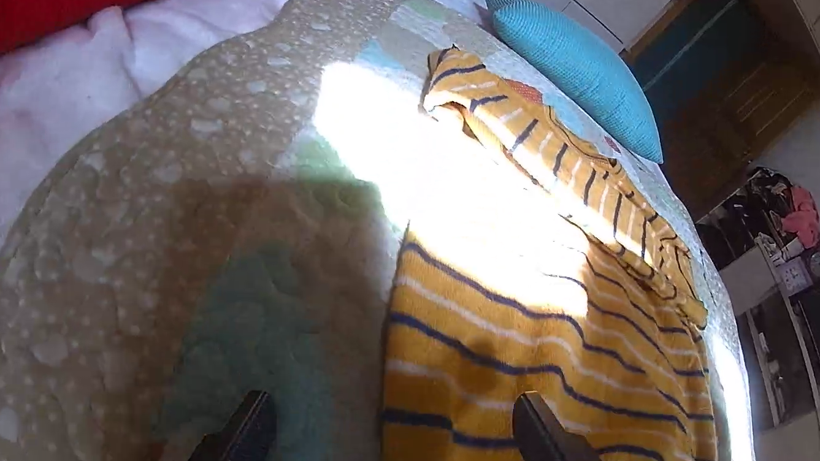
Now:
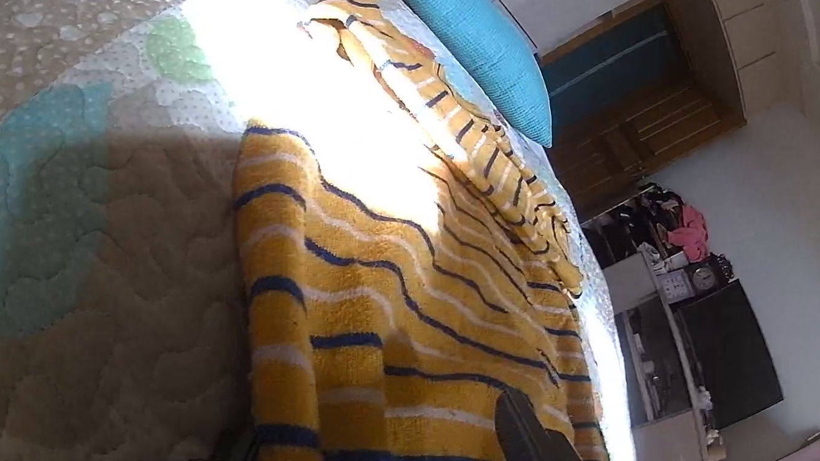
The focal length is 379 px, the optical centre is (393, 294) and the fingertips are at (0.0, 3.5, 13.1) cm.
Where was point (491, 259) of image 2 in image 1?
[628, 322]
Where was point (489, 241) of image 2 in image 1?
[624, 302]
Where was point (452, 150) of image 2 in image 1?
[584, 214]
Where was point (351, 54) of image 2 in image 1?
[478, 134]
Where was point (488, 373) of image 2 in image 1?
[627, 440]
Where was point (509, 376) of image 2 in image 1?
[645, 438]
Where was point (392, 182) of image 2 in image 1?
[542, 270]
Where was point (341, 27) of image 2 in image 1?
[465, 110]
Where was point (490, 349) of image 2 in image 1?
[630, 411]
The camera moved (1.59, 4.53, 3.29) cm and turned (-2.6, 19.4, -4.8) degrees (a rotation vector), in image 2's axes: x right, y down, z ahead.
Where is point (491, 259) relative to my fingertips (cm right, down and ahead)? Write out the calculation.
In image 1: (628, 322)
Lens distortion: too large to triangulate
Estimated depth ≈ 26.8 cm
Right of the camera ≈ 7.1 cm
Down from the camera ≈ -2.5 cm
Offset = (right, down, depth) - fingertips = (7.1, -2.5, 26.8) - (0.0, 3.5, 13.1) = (7.1, -6.0, 13.7) cm
Between the fingers? no
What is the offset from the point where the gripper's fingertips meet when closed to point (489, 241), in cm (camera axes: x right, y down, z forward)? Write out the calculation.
In image 1: (624, 302)
Lens distortion: too large to triangulate
Estimated depth ≈ 28.1 cm
Right of the camera ≈ 7.3 cm
Down from the camera ≈ -4.0 cm
Offset = (right, down, depth) - fingertips = (7.3, -4.0, 28.1) - (0.0, 3.5, 13.1) = (7.3, -7.5, 15.0) cm
Between the fingers? no
